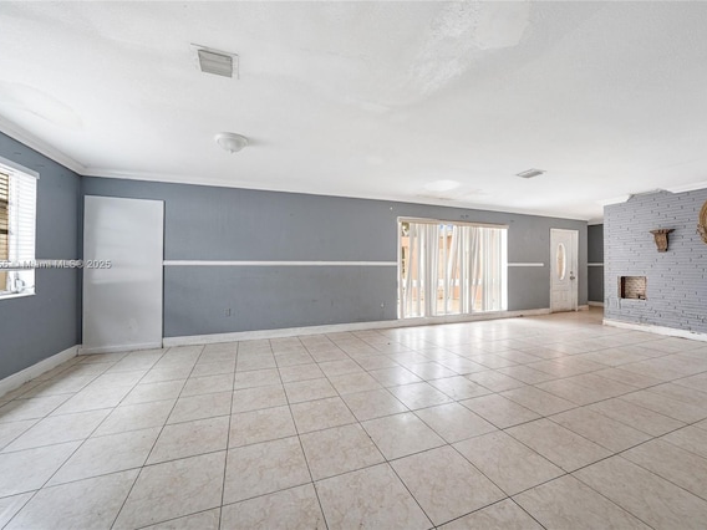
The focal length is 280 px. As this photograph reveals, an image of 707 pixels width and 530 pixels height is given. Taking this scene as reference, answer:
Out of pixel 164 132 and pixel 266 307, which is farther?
pixel 266 307

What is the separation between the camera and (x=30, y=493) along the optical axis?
1.58 m

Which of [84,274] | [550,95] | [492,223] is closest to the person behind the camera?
[550,95]

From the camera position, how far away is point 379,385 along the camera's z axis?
304cm

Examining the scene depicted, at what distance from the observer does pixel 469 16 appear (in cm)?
156

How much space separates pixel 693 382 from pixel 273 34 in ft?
17.0

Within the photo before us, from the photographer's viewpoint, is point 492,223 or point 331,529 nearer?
point 331,529

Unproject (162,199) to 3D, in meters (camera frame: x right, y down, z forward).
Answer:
(-2.96, -1.00, 4.35)

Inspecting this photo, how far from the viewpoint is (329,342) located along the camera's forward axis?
15.3 ft

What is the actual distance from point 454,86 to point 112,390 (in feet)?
13.9

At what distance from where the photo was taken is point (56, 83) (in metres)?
2.14

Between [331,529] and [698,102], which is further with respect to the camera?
[698,102]

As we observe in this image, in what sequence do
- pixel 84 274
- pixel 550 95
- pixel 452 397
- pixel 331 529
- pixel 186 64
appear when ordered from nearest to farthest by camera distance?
1. pixel 331 529
2. pixel 186 64
3. pixel 550 95
4. pixel 452 397
5. pixel 84 274

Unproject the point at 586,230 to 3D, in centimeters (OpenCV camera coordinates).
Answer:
(680, -99, 843)

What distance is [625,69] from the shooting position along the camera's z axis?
1.97 meters

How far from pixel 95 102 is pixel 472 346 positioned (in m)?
5.33

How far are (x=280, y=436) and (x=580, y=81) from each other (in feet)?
11.2

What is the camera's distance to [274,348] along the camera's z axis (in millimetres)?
4297

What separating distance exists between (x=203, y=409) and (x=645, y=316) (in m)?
7.67

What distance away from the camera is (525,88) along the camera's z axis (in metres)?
2.17

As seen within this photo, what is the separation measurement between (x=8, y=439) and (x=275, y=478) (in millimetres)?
2072

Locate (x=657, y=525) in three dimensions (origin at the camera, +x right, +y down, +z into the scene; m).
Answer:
(1.50, 1.29, 1.43)

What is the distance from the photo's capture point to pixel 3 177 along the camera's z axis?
285 cm
